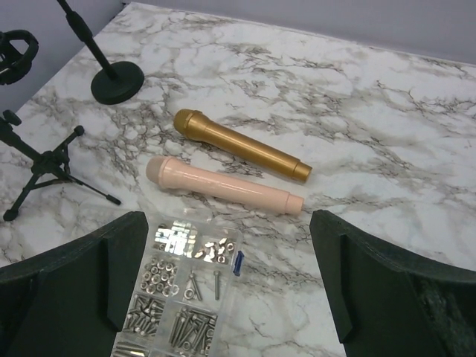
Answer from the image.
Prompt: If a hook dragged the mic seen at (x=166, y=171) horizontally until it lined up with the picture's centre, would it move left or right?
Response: right

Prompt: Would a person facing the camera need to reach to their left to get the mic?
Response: no

